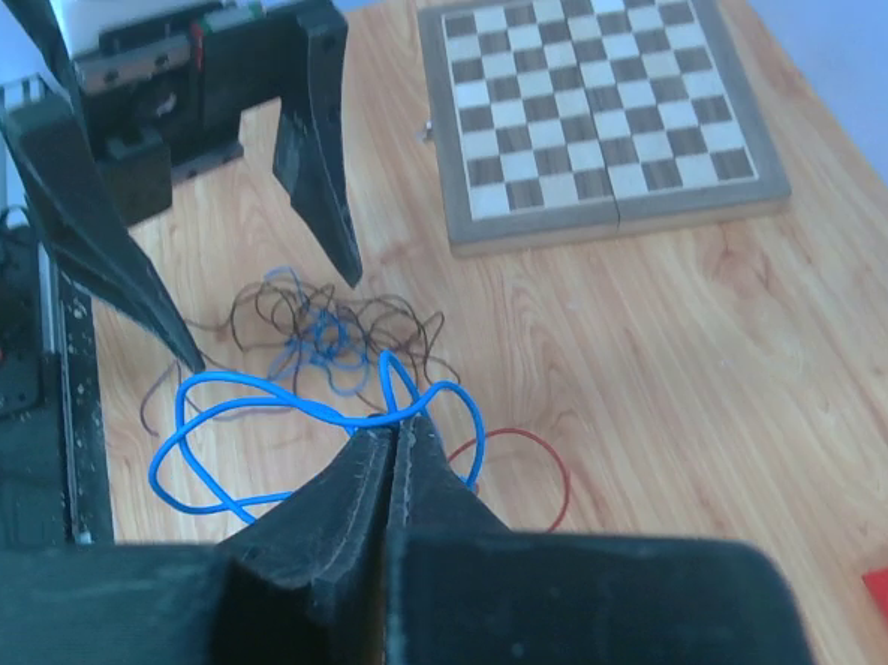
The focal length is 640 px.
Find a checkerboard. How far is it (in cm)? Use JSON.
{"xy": [601, 131], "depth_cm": 57.5}
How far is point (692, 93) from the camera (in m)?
0.580
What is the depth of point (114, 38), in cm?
22.8
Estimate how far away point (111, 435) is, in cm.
54.3
